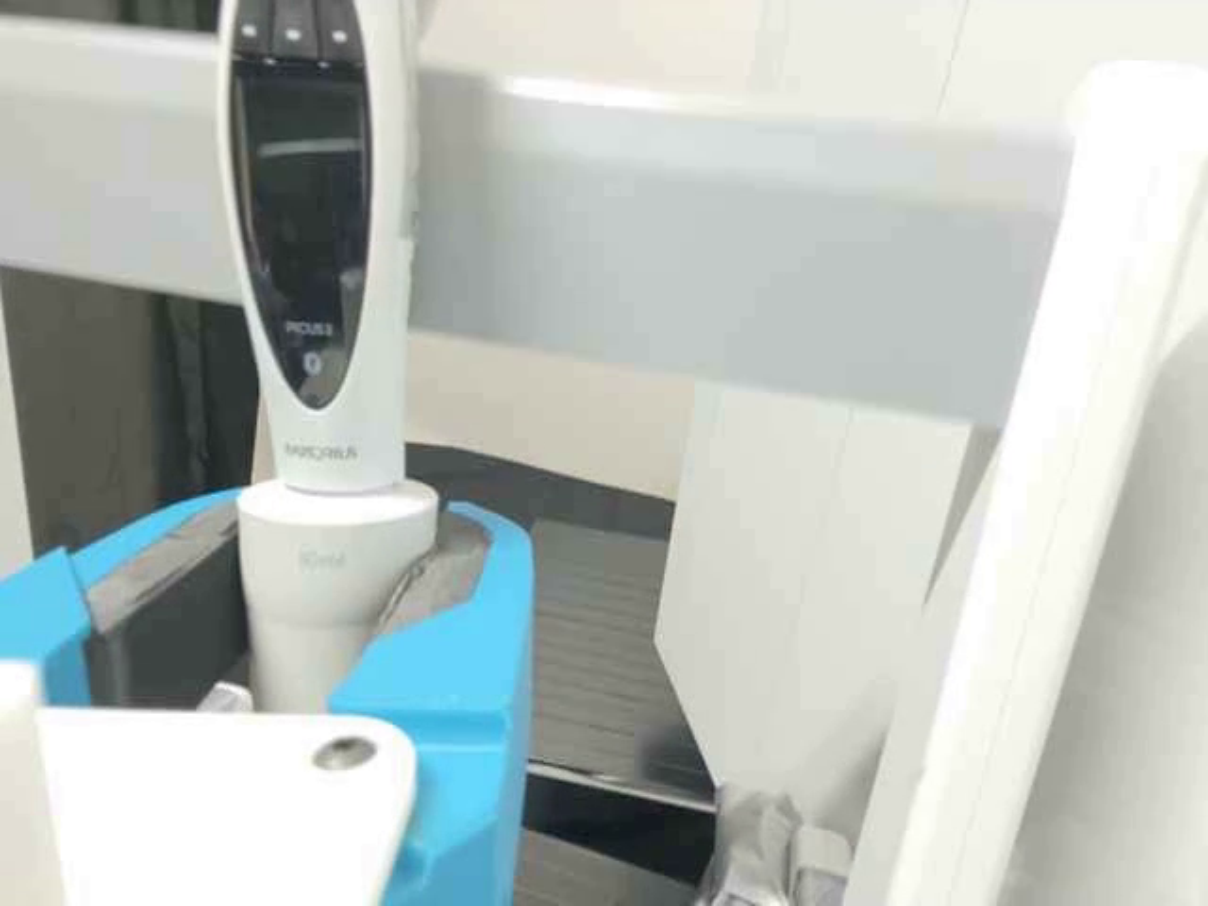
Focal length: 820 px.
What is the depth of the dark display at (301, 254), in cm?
10.0
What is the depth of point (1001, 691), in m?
0.154
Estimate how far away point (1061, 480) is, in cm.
14.5
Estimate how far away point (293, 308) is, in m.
0.106
